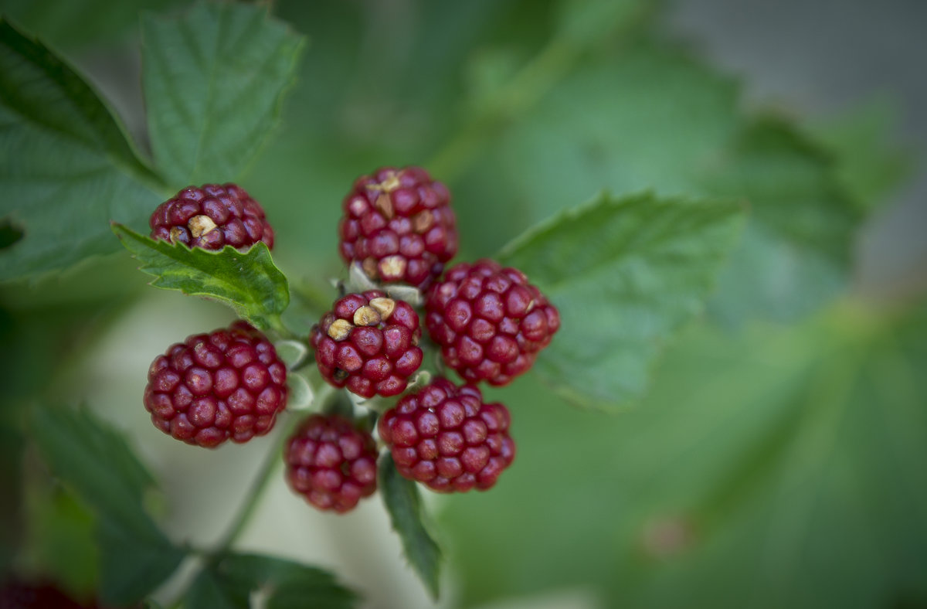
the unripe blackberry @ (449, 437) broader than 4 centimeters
nope
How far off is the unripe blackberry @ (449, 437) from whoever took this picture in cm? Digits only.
13.7
